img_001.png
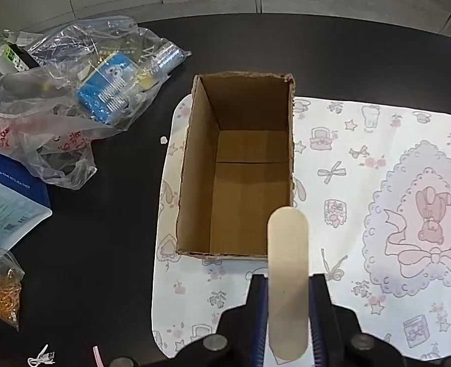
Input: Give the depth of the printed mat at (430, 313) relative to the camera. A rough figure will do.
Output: Roughly 0.33 m.
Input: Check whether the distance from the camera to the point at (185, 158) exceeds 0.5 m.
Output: No.
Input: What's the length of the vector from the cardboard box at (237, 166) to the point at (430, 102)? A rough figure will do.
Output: Roughly 0.34 m.
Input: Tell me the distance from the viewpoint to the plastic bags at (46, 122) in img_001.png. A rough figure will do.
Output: Roughly 0.40 m.
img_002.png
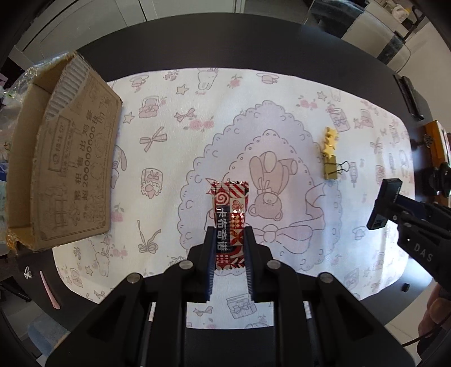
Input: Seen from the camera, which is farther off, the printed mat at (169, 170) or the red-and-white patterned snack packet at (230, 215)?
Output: The printed mat.
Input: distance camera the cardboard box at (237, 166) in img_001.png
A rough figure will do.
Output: Roughly 0.43 m.
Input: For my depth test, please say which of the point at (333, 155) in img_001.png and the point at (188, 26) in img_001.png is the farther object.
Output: The point at (188, 26) in img_001.png.
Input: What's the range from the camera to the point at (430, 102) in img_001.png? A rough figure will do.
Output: Roughly 0.43 m.
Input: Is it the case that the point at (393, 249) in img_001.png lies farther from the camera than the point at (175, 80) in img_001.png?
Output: No.
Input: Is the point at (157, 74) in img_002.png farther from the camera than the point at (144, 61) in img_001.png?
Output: No.
